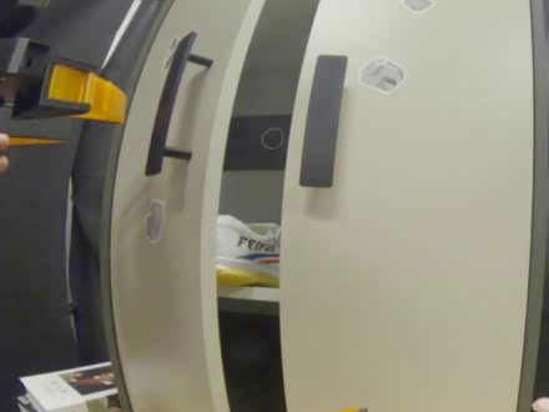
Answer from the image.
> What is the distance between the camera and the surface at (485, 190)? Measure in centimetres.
34.4
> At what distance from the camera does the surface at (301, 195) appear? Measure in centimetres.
38.0
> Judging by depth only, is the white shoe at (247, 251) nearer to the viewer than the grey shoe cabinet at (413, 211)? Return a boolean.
False
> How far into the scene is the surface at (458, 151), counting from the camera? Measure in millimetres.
354
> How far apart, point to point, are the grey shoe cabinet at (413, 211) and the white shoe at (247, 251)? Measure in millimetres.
180
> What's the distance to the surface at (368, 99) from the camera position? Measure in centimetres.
37.7
